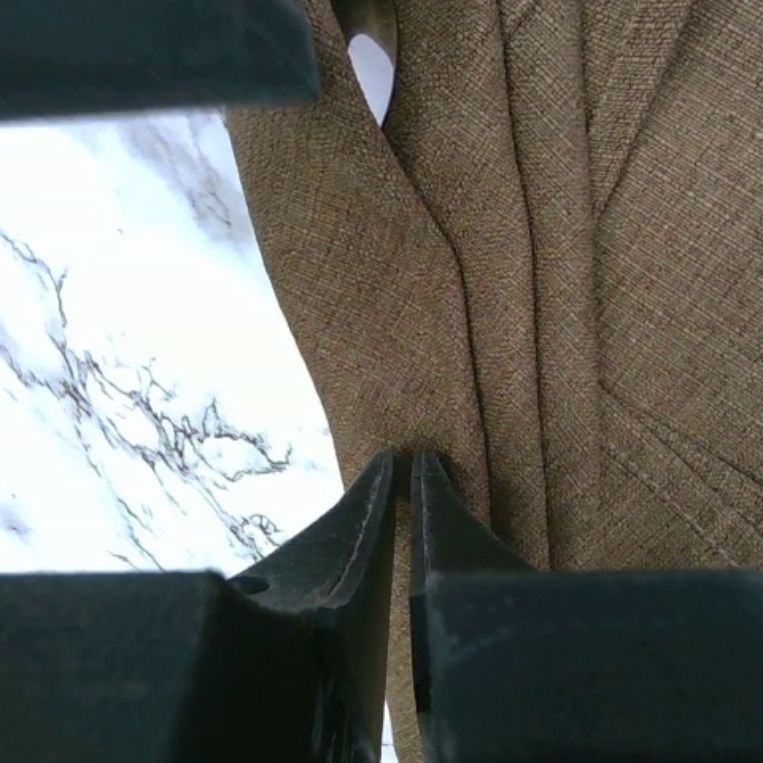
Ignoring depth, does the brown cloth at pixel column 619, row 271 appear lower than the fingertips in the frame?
no
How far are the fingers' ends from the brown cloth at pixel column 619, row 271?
6.7 centimeters
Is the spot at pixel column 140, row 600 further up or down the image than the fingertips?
down
